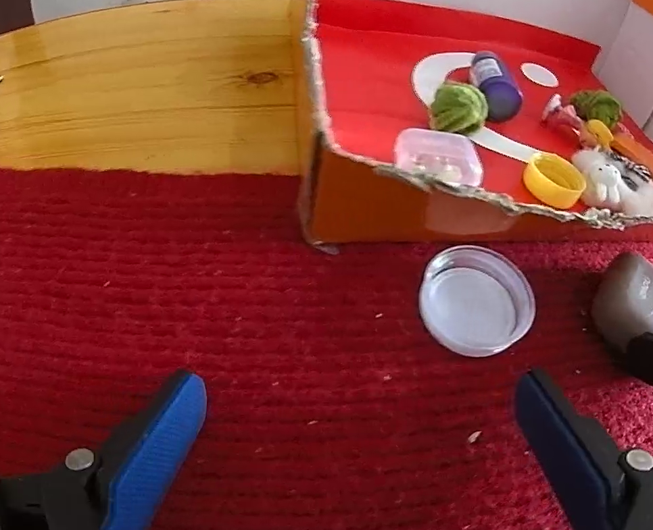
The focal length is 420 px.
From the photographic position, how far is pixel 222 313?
13.4 cm

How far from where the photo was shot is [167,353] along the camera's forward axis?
0.409ft

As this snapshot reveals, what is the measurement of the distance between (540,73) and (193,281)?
11.67 inches

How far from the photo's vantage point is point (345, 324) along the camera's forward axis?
5.37 inches

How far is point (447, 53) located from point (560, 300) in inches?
8.06

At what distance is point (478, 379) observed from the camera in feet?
0.420

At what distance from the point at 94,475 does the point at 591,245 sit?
20.9 centimetres

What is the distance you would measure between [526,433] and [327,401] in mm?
59

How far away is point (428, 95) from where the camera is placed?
224mm

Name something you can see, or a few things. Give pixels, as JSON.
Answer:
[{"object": "clear lid", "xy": [477, 300]}]

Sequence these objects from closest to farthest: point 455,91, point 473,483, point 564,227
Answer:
point 473,483, point 564,227, point 455,91

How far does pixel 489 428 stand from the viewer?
11.8 centimetres

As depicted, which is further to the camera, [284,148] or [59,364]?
[284,148]

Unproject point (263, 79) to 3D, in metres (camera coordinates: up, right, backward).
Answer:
(0.111, -0.039, -0.229)

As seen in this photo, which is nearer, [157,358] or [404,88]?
[157,358]

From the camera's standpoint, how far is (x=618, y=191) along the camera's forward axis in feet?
0.545

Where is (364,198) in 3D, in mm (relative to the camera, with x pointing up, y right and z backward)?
(21, 12, -129)

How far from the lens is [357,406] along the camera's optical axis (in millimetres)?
121
